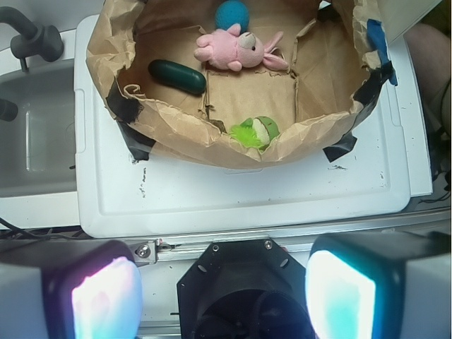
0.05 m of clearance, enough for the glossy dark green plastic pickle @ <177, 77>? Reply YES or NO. YES.
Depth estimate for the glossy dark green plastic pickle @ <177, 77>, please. Maybe 268 mm.
